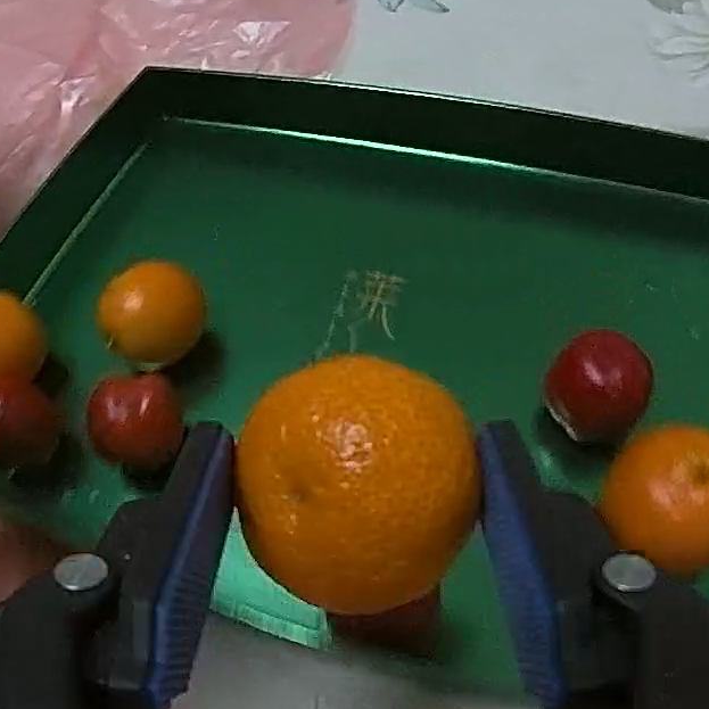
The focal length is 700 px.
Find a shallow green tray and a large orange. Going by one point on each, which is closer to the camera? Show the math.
Shallow green tray: pixel (464, 166), depth ≈ 30.3 cm
Large orange: pixel (359, 481), depth ≈ 9.9 cm
Depths: 9.9 < 30.3
Closer: large orange
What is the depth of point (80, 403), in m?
0.24
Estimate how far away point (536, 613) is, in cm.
7.0
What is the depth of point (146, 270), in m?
0.23
